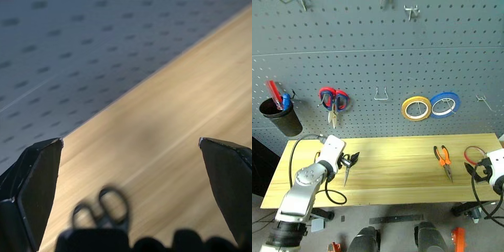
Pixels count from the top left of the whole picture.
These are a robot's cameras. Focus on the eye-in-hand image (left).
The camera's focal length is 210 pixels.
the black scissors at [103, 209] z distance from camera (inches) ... 8
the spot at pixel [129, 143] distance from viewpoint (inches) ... 10
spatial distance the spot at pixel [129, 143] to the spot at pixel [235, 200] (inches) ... 7
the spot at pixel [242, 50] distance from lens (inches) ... 11
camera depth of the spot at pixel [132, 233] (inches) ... 8
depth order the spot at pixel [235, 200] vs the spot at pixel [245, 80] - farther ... spot at pixel [245, 80]
